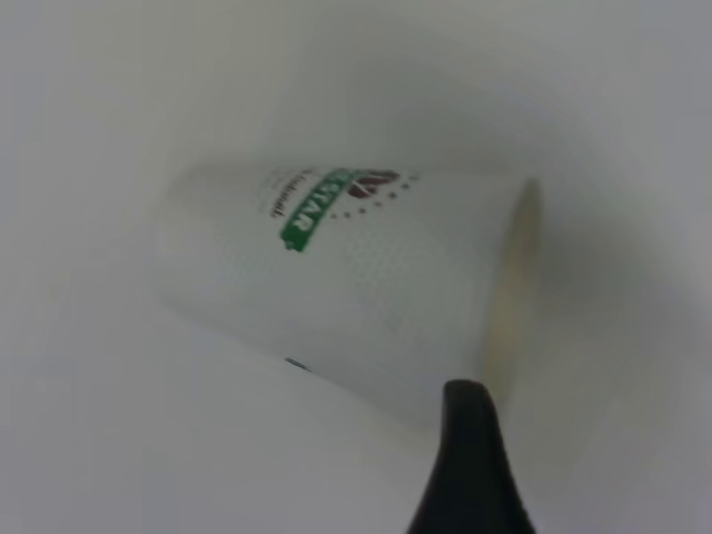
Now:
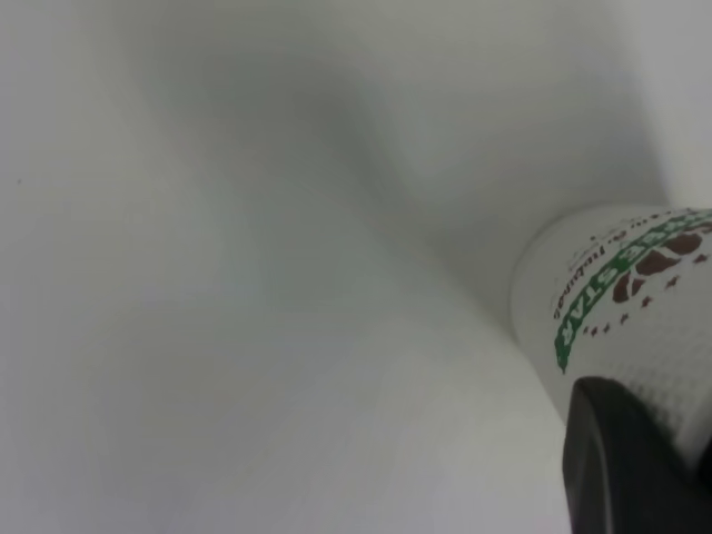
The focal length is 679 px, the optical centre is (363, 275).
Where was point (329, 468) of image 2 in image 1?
out of view
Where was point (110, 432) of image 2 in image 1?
out of view
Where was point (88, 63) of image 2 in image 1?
[88, 295]
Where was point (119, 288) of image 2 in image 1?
[122, 438]
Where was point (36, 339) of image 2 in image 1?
[78, 480]
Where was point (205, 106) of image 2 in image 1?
[157, 307]
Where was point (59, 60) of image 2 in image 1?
[73, 296]
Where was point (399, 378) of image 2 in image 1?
[321, 486]
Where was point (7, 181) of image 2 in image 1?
[52, 377]
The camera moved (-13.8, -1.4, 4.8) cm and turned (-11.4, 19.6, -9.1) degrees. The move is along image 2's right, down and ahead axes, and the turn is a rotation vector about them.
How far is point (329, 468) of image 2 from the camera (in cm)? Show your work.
In image 1: out of view, so can't triangulate
Depth by eye ≈ 23.4 cm
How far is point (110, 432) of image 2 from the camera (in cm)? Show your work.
In image 1: out of view, so can't triangulate
Depth by eye ≈ 22.3 cm
